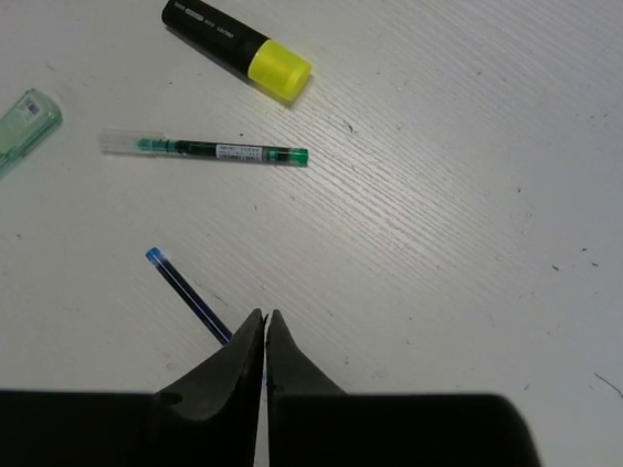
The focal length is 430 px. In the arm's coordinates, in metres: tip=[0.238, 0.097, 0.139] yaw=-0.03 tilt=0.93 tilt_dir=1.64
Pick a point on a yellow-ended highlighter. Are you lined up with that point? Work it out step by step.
Yellow-ended highlighter: pixel (247, 52)
Where the gripper would land if lowered vertically: (299, 305)
Gap right in the picture ≈ -0.032 m
Gap up in the picture ≈ 0.158 m
Picture right, in the arm's axes = (cos(yaw), sin(yaw)) = (cos(-0.03), sin(-0.03)) = (1.000, -0.030)
Picture up, in the arm's axes = (-sin(yaw), cos(yaw)) = (0.030, 1.000)
Move = gap right · picture right + gap up · picture up = -0.032 · (1.000, -0.030) + 0.158 · (0.030, 1.000) = (-0.027, 0.159) m
Target = tip + move = (0.238, 0.097) + (-0.027, 0.159) = (0.211, 0.256) m
Length of the move = √((-0.027)² + 0.159²) = 0.161 m
Lined up (within 0.02 m)? 0.161 ≥ 0.02, so no
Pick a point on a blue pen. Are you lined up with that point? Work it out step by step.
Blue pen: pixel (155, 256)
Where the gripper would land if lowered vertically: (299, 305)
Gap right in the picture ≈ -0.095 m
Gap up in the picture ≈ 0.031 m
Picture right, in the arm's axes = (cos(yaw), sin(yaw)) = (cos(-0.03), sin(-0.03)) = (1.000, -0.030)
Picture up, in the arm's axes = (-sin(yaw), cos(yaw)) = (0.030, 1.000)
Move = gap right · picture right + gap up · picture up = -0.095 · (1.000, -0.030) + 0.031 · (0.030, 1.000) = (-0.094, 0.034) m
Target = tip + move = (0.238, 0.097) + (-0.094, 0.034) = (0.144, 0.131) m
Length of the move = √((-0.094)² + 0.034²) = 0.100 m
Lined up (within 0.02 m)? 0.100 ≥ 0.02, so no
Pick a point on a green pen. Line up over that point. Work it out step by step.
Green pen: pixel (115, 142)
Where the gripper would land if lowered vertically: (299, 305)
Gap right in the picture ≈ -0.126 m
Gap up in the picture ≈ 0.109 m
Picture right, in the arm's axes = (cos(yaw), sin(yaw)) = (cos(-0.03), sin(-0.03)) = (1.000, -0.030)
Picture up, in the arm's axes = (-sin(yaw), cos(yaw)) = (0.030, 1.000)
Move = gap right · picture right + gap up · picture up = -0.126 · (1.000, -0.030) + 0.109 · (0.030, 1.000) = (-0.123, 0.113) m
Target = tip + move = (0.238, 0.097) + (-0.123, 0.113) = (0.115, 0.210) m
Length of the move = √((-0.123)² + 0.113²) = 0.167 m
Lined up to begin with (within 0.02 m)? 0.167 ≥ 0.02, so no
